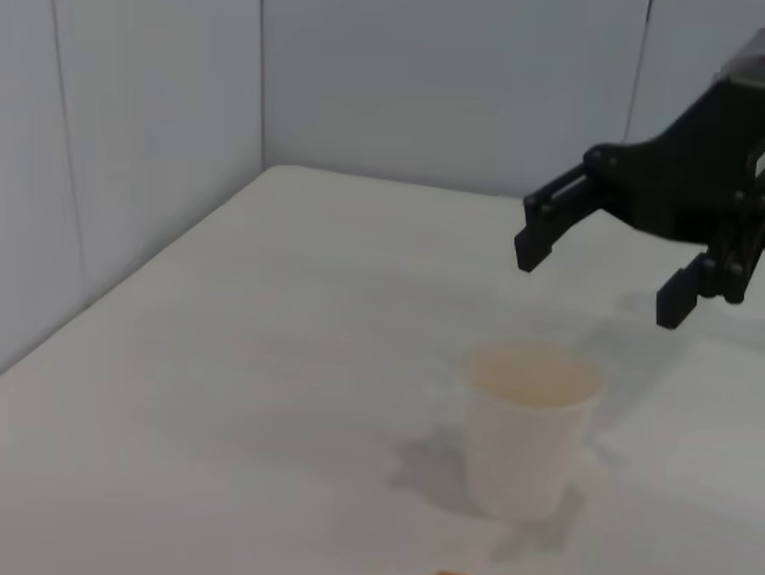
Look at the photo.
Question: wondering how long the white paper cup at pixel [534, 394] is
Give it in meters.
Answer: About 0.096 meters

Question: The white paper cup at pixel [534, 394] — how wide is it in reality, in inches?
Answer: About 2.4 inches

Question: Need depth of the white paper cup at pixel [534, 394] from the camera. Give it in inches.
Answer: About 18.7 inches

